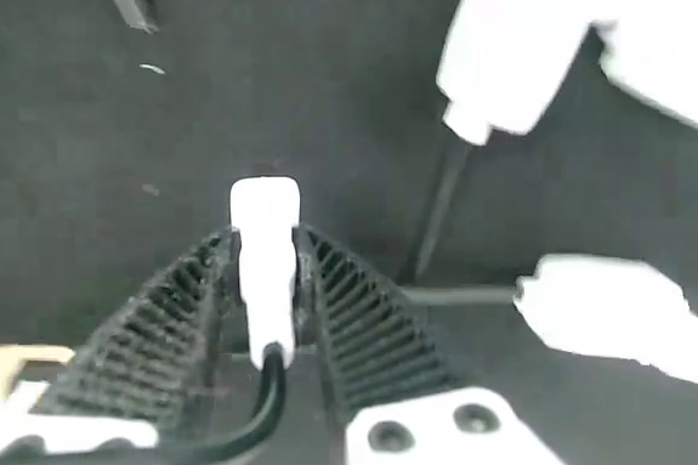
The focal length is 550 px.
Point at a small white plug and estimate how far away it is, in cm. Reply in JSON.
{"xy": [264, 224], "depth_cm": 12.6}
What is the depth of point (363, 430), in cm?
7.4
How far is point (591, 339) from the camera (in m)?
0.190
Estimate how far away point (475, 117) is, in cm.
16.4
